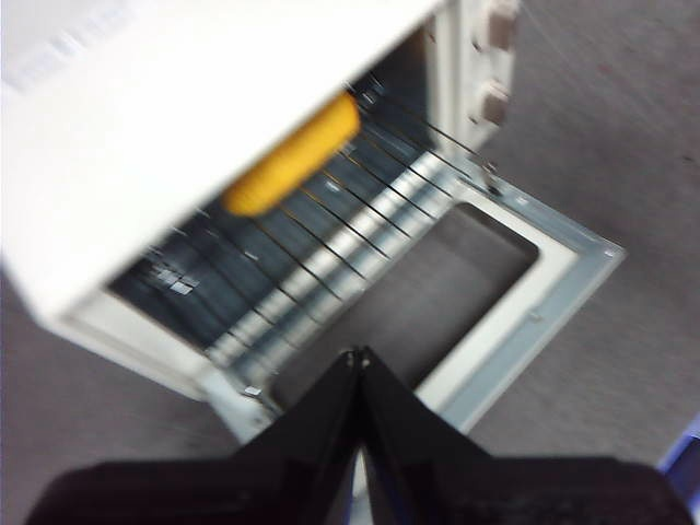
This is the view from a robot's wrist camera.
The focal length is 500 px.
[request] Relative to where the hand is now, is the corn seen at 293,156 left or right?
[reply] Left
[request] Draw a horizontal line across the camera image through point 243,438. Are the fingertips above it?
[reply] Yes
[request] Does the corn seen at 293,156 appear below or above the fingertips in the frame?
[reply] Above
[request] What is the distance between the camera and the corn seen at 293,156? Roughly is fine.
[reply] 0.35 meters
